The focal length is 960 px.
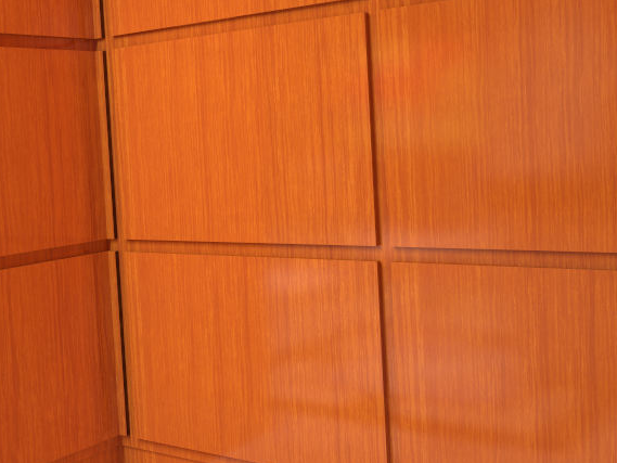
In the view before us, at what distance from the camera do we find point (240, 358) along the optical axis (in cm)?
350

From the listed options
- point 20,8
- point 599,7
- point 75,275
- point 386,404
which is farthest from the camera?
point 75,275

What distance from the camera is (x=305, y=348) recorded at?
10.9ft

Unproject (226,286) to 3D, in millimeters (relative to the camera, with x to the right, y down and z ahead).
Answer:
(-301, 201, 3499)

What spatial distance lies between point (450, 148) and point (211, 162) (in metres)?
0.93

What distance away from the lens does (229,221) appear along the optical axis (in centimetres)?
346

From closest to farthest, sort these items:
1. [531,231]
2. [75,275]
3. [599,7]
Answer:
[599,7]
[531,231]
[75,275]

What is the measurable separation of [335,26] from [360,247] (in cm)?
73

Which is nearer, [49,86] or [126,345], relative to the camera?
[49,86]

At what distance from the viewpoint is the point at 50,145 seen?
355 centimetres

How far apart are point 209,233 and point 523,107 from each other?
1252 millimetres

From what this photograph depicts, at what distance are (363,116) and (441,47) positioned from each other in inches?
13.4

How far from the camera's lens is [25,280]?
346 cm

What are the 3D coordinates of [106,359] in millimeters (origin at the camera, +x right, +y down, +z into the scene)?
(-808, 513, 3820)

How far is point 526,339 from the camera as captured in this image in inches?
114

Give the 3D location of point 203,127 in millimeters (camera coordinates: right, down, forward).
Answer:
(-383, -380, 3474)

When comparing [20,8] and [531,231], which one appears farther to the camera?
[20,8]

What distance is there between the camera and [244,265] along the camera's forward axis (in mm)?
3441

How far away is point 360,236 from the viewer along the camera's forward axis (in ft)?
10.4

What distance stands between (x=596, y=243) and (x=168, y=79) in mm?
1646

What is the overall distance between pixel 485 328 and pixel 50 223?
1.64 meters

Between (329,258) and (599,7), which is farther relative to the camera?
(329,258)

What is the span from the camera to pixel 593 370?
2.80 meters
